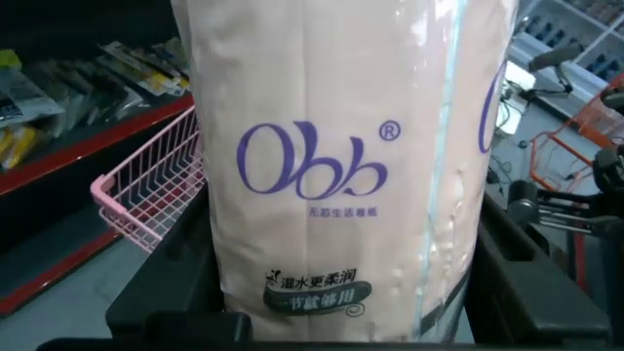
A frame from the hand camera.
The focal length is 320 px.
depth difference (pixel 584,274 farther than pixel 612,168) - 29.4 inches
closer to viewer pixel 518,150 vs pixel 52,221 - pixel 52,221
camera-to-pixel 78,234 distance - 42.2 inches
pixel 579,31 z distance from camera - 122.5 inches
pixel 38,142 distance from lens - 29.8 inches
